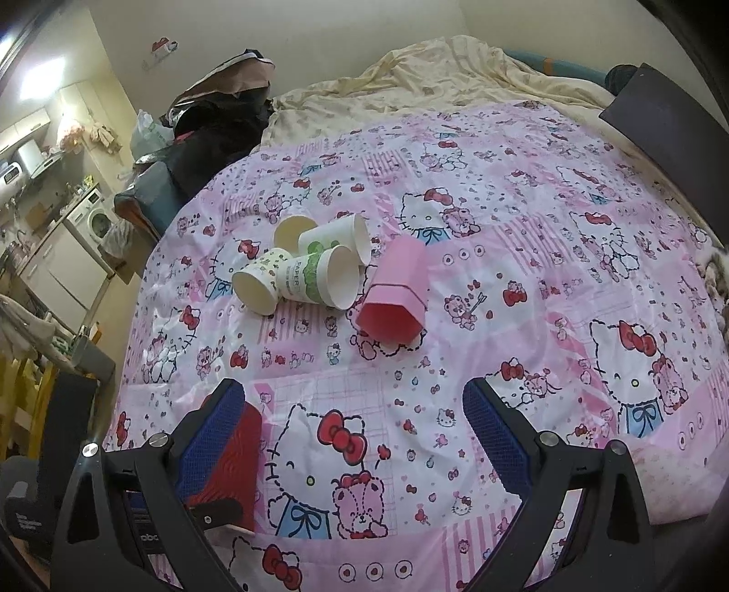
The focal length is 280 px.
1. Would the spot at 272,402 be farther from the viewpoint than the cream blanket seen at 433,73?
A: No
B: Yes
A
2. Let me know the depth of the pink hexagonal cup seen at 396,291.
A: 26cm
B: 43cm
A
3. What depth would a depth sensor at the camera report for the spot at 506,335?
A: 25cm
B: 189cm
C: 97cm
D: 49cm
A
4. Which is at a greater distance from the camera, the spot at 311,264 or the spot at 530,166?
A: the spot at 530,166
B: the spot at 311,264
A
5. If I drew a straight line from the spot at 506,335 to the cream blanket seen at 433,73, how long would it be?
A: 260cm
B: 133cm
B
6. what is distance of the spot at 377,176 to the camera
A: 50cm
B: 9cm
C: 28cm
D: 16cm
A
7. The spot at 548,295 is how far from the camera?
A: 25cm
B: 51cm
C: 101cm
A
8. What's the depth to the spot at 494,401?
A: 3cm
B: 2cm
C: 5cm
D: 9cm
D
